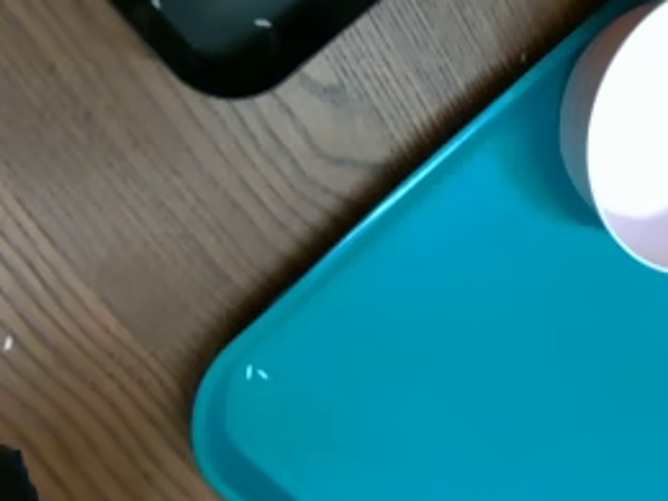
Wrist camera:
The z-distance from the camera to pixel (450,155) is 33.0 cm.
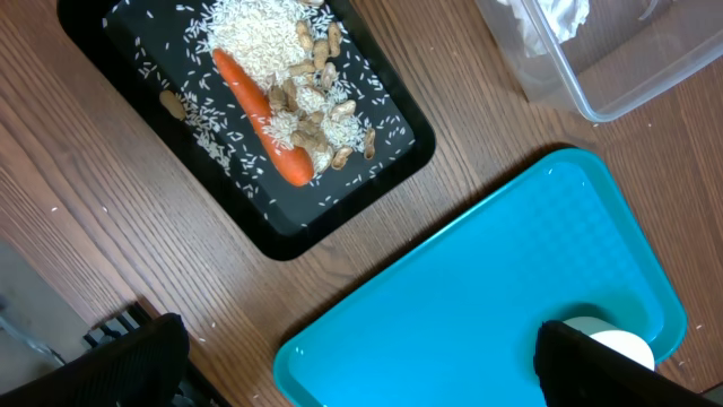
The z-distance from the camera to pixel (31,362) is 128.3 cm.
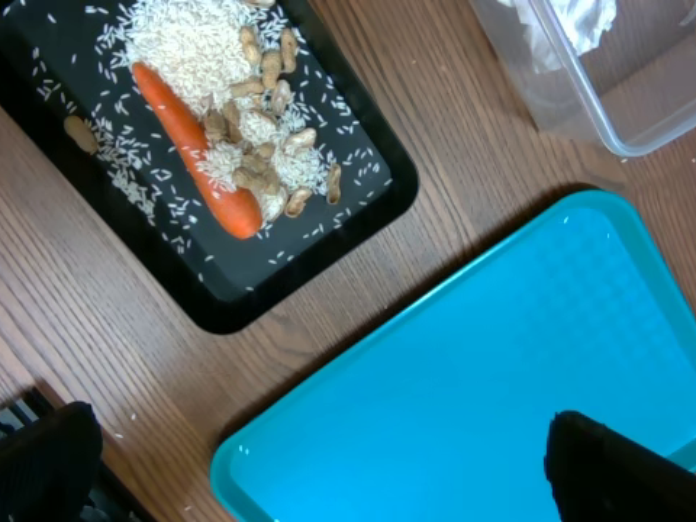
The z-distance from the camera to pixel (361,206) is 35.7 cm.
